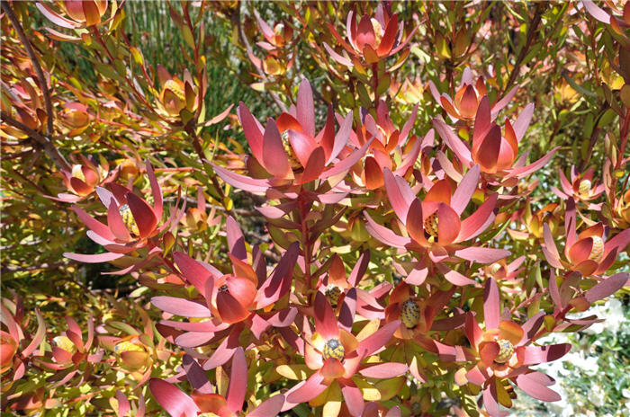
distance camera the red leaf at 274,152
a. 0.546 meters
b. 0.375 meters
b
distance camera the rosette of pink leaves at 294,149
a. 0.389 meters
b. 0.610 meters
a
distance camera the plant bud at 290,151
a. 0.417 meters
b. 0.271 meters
a
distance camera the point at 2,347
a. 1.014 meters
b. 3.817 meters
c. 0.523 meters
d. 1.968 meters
c
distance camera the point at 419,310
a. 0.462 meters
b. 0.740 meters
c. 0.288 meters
a
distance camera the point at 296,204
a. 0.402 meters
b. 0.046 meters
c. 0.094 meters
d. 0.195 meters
a
